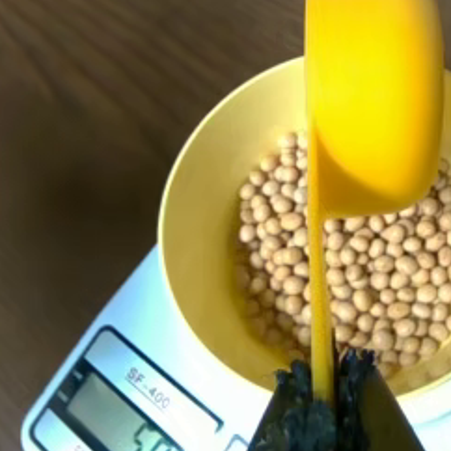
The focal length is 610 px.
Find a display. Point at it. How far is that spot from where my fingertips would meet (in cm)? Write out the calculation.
Where the fingertips would meet: pixel (311, 425), depth ≈ 9.5 cm
Display: pixel (142, 448), depth ≈ 23.3 cm
Ahead = object depth − fingertip depth = 23.3 − 9.5 = 13.8 cm
Right of the fingertips ≈ -6.6 cm
Down from the fingertips ≈ 6.0 cm
Distance = √(ahead² + right² + down²) = √(13.8² + (-6.6)² + 6.0²) = 16.4 cm
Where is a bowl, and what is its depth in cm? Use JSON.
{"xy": [258, 112], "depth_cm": 22.3}
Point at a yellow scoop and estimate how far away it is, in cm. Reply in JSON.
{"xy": [375, 36], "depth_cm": 12.4}
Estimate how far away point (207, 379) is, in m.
0.23
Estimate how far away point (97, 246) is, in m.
0.29
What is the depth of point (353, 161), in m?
0.12
